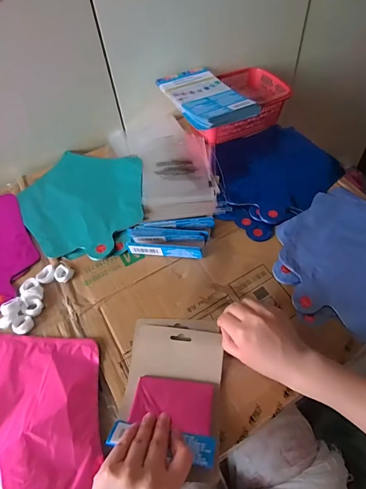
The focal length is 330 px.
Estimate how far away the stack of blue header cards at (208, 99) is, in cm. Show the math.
Edges: (156, 82), (259, 112)
Physical size ~ 19.9 cm
Size in pixels = sqrt((259 - 156)**2 + (112 - 82)**2) = 107 px
Distance from the camera = focal length * physical size / size in pixels = 330 * 19.9 / 107 = 61.4 cm
